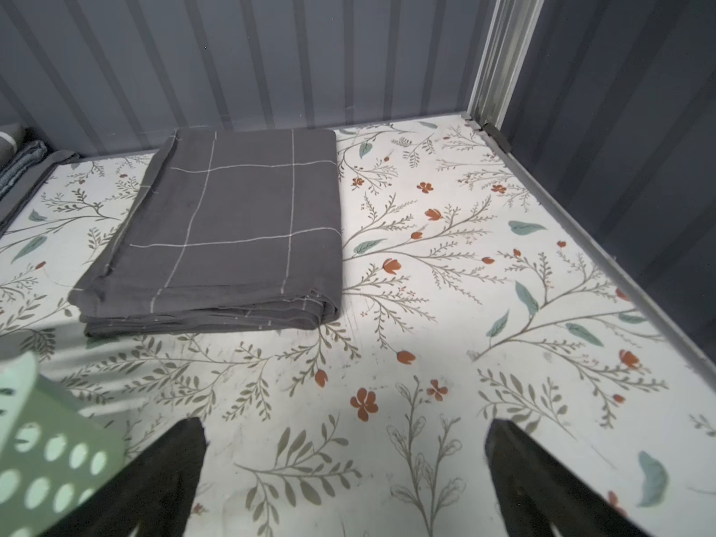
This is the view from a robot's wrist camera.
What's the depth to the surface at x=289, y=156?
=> Depth: 0.341 m.
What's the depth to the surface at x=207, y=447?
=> Depth: 0.177 m.
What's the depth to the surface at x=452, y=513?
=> Depth: 0.160 m.
